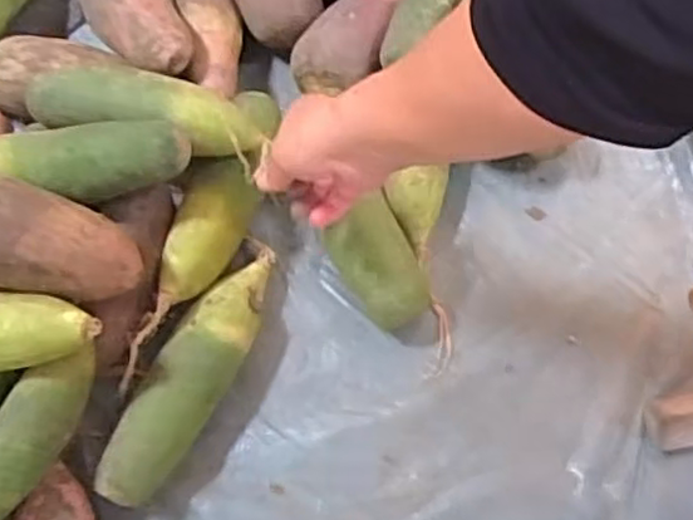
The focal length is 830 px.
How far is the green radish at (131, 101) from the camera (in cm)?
63.9
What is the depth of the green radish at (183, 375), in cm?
63.3
